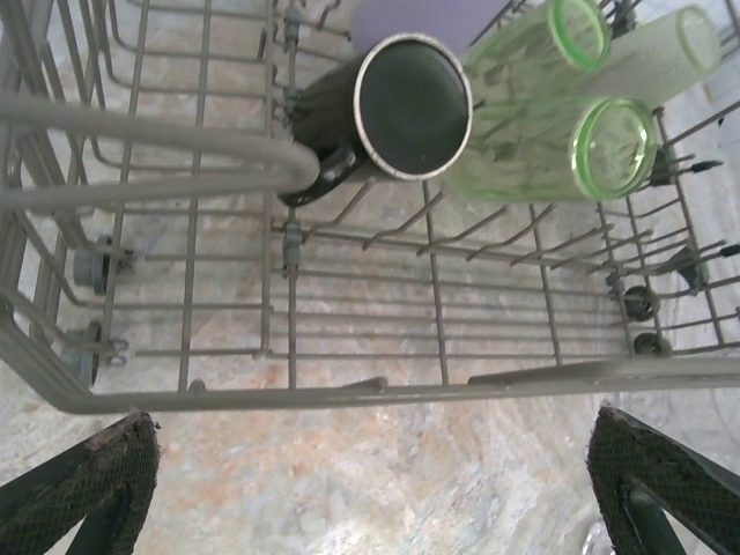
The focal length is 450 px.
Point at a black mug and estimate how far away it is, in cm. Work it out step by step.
Position in the image: (389, 115)
Endpoints: (356, 58), (381, 175)
Size in the image = √((381 - 356)² + (175 - 58)²) = 120 px
Real size ≈ 6.4 cm
Depth = focal length × real size / size in the image = 450 × 6.4 / 120 = 24.0 cm
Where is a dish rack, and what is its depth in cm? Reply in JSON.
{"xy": [165, 288], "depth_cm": 28.8}
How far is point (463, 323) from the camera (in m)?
0.375
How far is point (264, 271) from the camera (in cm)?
29.7
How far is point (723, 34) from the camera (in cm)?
71.0
